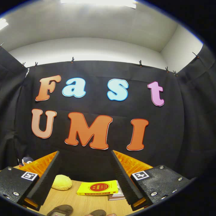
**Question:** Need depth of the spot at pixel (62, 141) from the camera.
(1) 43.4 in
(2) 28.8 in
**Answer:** (2)

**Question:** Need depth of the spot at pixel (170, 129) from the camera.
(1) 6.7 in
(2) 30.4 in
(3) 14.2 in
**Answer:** (2)

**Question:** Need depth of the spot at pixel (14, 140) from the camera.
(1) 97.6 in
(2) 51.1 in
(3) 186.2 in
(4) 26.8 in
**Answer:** (4)

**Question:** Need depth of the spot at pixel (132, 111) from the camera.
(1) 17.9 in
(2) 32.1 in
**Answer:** (2)

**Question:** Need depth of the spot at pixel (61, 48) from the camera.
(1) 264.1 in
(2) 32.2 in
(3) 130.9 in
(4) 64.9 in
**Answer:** (4)

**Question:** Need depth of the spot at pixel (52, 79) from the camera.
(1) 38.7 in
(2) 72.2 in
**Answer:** (1)

